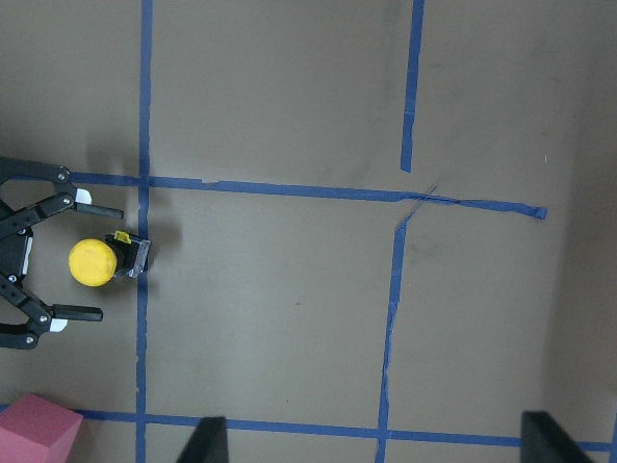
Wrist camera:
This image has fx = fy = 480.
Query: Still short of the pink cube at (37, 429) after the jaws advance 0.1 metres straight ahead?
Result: yes
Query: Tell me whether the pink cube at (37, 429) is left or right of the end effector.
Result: left
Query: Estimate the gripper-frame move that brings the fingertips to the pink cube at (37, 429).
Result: left 0.288 metres, down 0.135 metres, forward 0.267 metres
